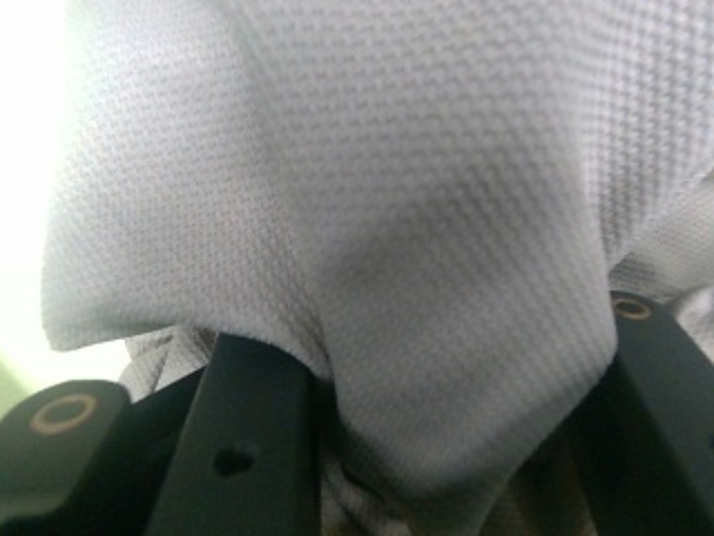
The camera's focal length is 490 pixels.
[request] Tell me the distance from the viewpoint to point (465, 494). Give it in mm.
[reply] 74 millimeters from the camera.
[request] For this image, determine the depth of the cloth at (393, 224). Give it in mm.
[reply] Around 60 millimeters.
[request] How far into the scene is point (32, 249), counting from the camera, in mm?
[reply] It's roughly 135 millimeters from the lens.
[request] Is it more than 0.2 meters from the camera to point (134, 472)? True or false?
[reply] false
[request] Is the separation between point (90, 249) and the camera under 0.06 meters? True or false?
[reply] false
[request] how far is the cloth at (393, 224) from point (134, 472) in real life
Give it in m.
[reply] My estimate is 0.046 meters.
